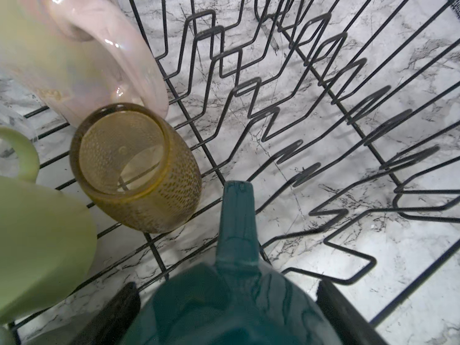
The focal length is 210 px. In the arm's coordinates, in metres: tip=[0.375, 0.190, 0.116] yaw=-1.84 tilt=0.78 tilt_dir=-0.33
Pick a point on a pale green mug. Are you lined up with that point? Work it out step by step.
Pale green mug: pixel (17, 233)
Spot straight below the gripper: (217, 273)
Error right in the image ≈ -0.102 m
Error up in the image ≈ 0.027 m
Image right, in the arm's axes = (cos(yaw), sin(yaw)) = (cos(-1.84), sin(-1.84)) = (-0.266, -0.964)
Image up, in the arm's axes = (-sin(yaw), cos(yaw)) = (0.964, -0.266)
Move = error right × image right + error up × image up = -0.102 × (-0.266, -0.964) + 0.027 × (0.964, -0.266) = (0.053, 0.091) m
Goal = tip + move = (0.375, 0.190) + (0.053, 0.091) = (0.428, 0.281) m
Length of the move = √(0.053² + 0.091²) = 0.105 m
Lined up (within 0.02 m)? 0.105 ≥ 0.02, so no
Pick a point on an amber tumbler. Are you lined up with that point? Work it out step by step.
Amber tumbler: pixel (159, 197)
Spot straight below the gripper: (217, 273)
Error right in the image ≈ -0.034 m
Error up in the image ≈ 0.044 m
Image right, in the arm's axes = (cos(yaw), sin(yaw)) = (cos(-1.84), sin(-1.84)) = (-0.266, -0.964)
Image up, in the arm's axes = (-sin(yaw), cos(yaw)) = (0.964, -0.266)
Move = error right × image right + error up × image up = -0.034 × (-0.266, -0.964) + 0.044 × (0.964, -0.266) = (0.051, 0.021) m
Goal = tip + move = (0.375, 0.190) + (0.051, 0.021) = (0.426, 0.211) m
Length of the move = √(0.051² + 0.021²) = 0.055 m
Lined up (within 0.02 m)? 0.055 ≥ 0.02, so no
